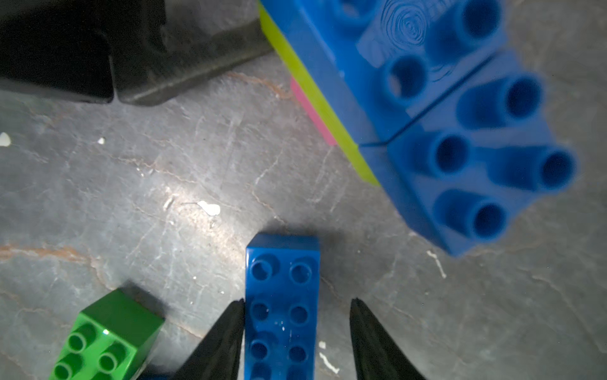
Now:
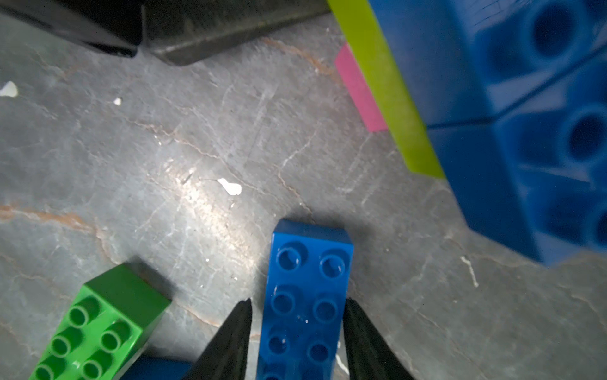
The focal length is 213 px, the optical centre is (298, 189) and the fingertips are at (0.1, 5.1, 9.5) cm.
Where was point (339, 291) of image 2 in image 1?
[310, 295]
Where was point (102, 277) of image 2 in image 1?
[98, 304]
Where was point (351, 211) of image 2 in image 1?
[322, 219]
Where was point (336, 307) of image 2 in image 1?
[308, 310]
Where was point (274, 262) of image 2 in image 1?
[249, 274]
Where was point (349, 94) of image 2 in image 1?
[308, 114]
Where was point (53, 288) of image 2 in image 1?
[55, 318]
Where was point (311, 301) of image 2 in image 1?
[285, 307]
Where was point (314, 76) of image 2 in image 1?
[276, 100]
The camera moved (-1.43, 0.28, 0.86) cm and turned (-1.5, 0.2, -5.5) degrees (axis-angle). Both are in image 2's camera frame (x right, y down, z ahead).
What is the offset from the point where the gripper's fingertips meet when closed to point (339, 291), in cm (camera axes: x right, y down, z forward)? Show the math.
Same point in image 1: (310, 295)
Lens distortion: small
Corrected for the turn = (310, 295) rotated by (1.5, -0.2, 5.5) degrees = (299, 289)
Shift in x = 299 - 339 = -40 px
Pixels from centre = 299 - 298 = 1 px
Depth = (focal length × move right - pixels from centre × move ahead) / shift = (213 × (-1.43) - 1 × 0.86) / (-40) = (-304.59 - 0.86) / (-40) = -305.45 / (-40) = 7.6 cm
Right of the camera ≈ 1.5 cm
Down from the camera ≈ 3.4 cm
Offset = (right, down, depth) - fingertips = (1.5, 3.4, 7.6) - (0.1, 5.1, 9.5) = (1.4, -1.7, -1.9) cm
Between the fingers? no
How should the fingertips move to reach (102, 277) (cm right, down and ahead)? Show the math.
Same point in image 1: (98, 304)
Lens distortion: small
Corrected for the turn = (98, 304) rotated by (1.5, -0.2, 5.5) degrees = (89, 278)
Shift in x = 89 - 102 = -13 px
Pixels from centre = 89 - 298 = -209 px
Depth = (focal length × move right - pixels from centre × move ahead) / shift = (213 × (-1.43) - (-209) × 0.86) / (-13) = (-304.59 - (-179.74)) / (-13) = -124.85 / (-13) = 9.6 cm
Right of the camera ≈ -8.9 cm
Down from the camera ≈ 3.7 cm
Offset = (right, down, depth) - fingertips = (-8.9, 3.7, 9.6) - (0.1, 5.1, 9.5) = (-9.0, -1.4, 0.1) cm
Between the fingers? no
